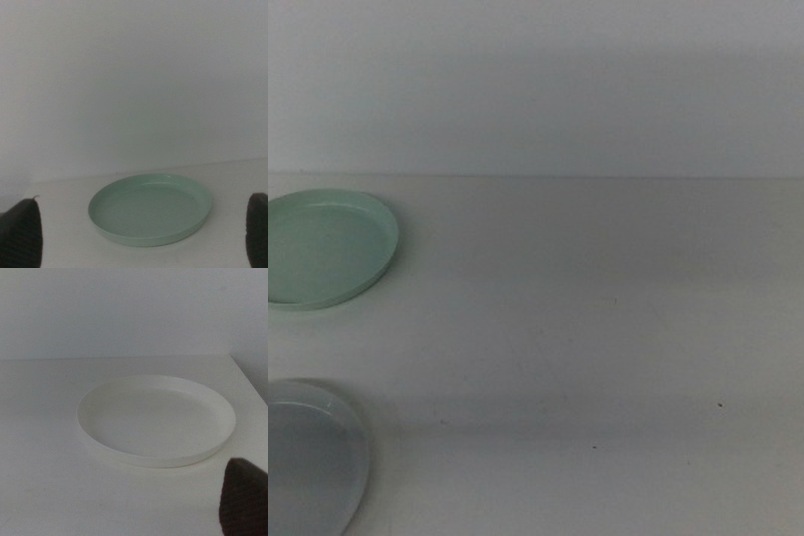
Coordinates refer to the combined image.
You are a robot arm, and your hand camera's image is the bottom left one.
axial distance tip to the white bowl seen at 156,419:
32.1 centimeters
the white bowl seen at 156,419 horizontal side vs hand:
right
